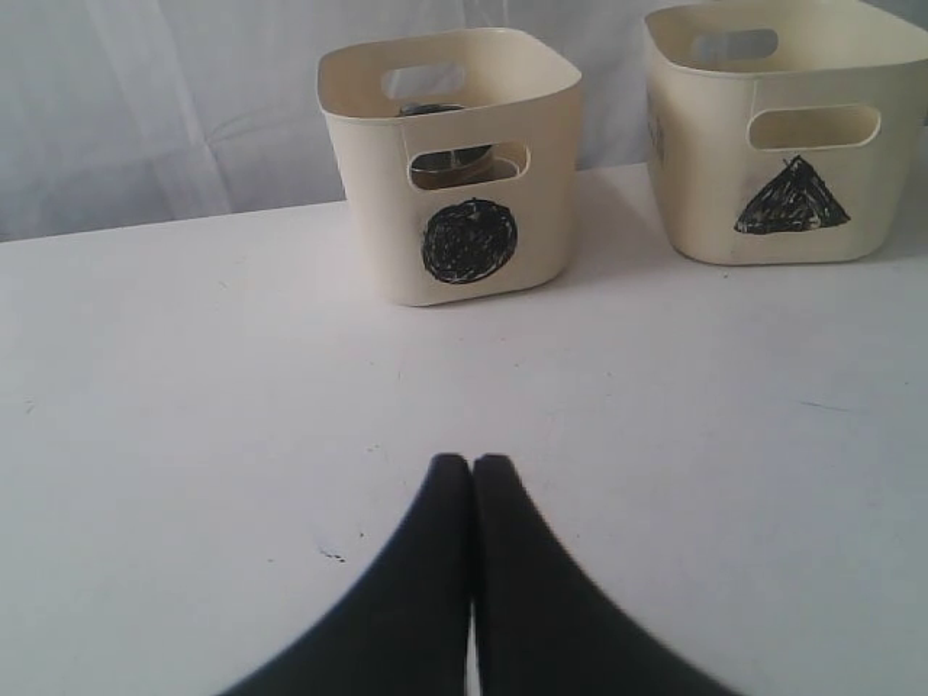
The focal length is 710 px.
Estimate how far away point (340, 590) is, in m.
0.319
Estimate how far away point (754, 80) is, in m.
0.439
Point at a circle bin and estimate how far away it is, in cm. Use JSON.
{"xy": [479, 228], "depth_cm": 48.6}
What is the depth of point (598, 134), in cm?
77.0
